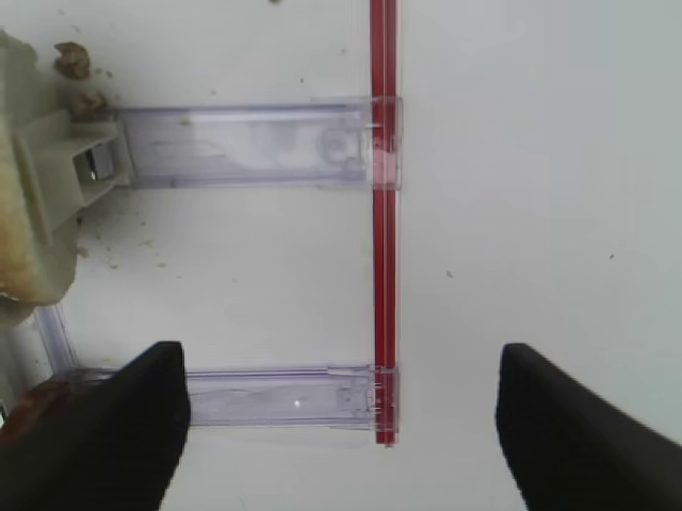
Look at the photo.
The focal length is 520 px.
Prompt: Measure the spot at (493,225) to the red strip at (383,213), straight line. I need it in cm. Just the number.
Response: 5.0

Prompt: What depth would a depth sensor at the camera report for the red strip at (383,213), in cm? Just the number.
Response: 23.3

Prompt: Which has the lower depth value, the spot at (129,487) or the spot at (550,252)?
Response: spot at (129,487)

Prompt: Tell me which of the spot at (78,91) and the spot at (448,336) sits nearer to the lens.
Response: spot at (78,91)

Prompt: farther from camera: the spot at (493,225) or the spot at (545,442)?
Response: spot at (493,225)

Prompt: How far is the spot at (523,151) from where the picture was taken, in cm? Just the number.
Response: 22.0

Prompt: How much is the distance from the spot at (550,252) to the spot at (448,336), in cm? Just the number.
Response: 6.3

